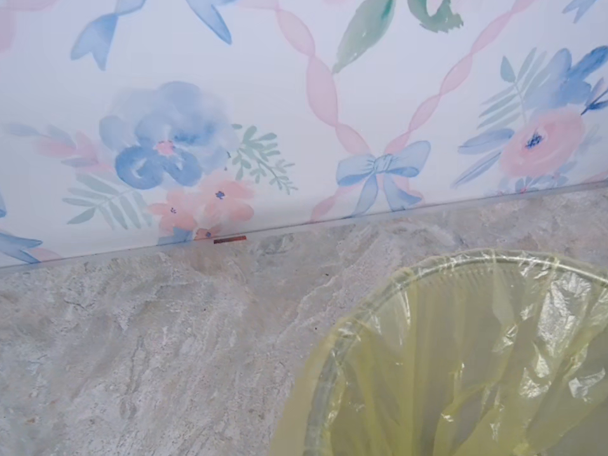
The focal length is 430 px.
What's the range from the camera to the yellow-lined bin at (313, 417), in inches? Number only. 8
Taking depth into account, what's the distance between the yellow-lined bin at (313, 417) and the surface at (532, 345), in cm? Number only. 17
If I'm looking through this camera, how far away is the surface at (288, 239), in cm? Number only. 62
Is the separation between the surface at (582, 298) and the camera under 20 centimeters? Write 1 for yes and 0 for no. 0
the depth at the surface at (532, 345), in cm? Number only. 28
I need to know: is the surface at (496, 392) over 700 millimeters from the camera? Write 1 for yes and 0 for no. 0
